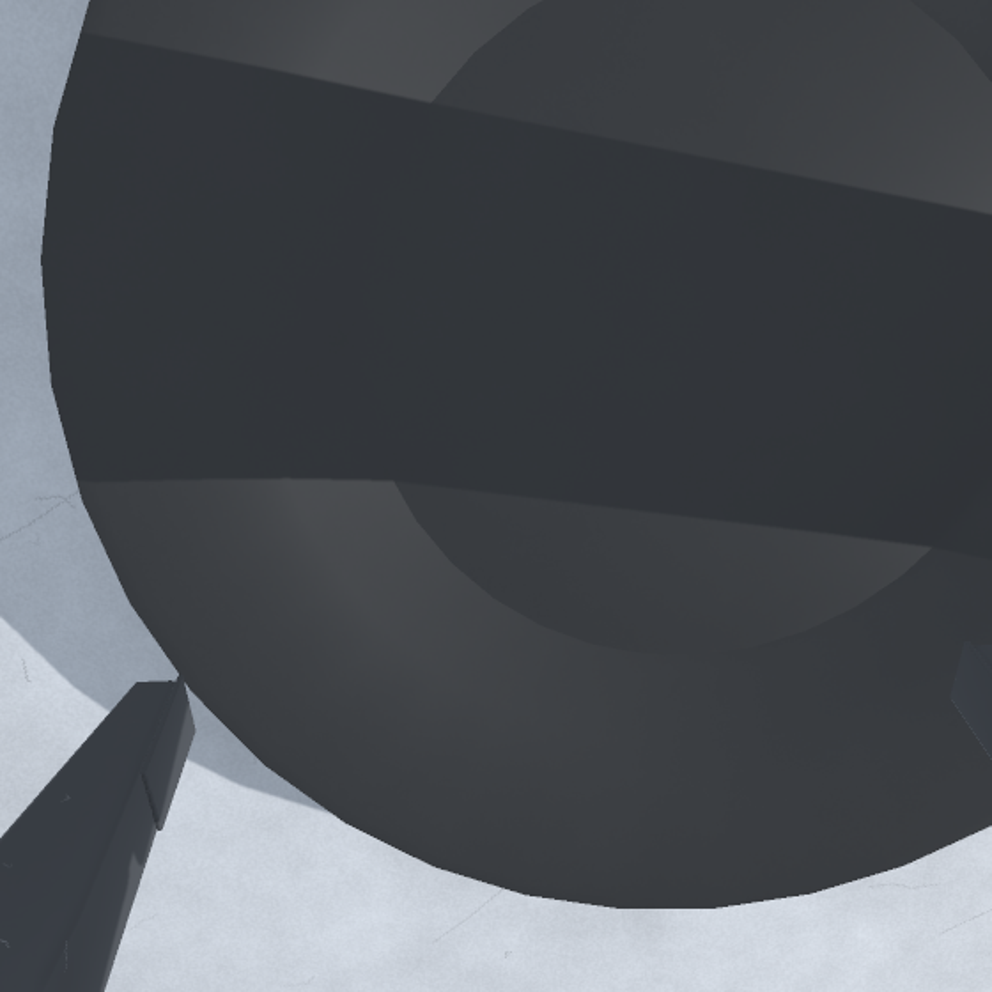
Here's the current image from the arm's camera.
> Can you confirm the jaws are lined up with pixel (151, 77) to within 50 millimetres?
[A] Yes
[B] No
[B] No
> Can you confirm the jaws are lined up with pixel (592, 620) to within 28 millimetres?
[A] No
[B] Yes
[A] No
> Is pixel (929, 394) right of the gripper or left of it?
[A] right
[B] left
[A] right
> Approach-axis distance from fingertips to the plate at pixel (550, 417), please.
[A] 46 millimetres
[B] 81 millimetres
[B] 81 millimetres
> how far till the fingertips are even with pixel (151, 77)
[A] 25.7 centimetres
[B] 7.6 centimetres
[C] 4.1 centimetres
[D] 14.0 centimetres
[B] 7.6 centimetres
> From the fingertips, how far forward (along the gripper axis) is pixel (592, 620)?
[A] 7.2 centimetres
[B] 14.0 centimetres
[A] 7.2 centimetres
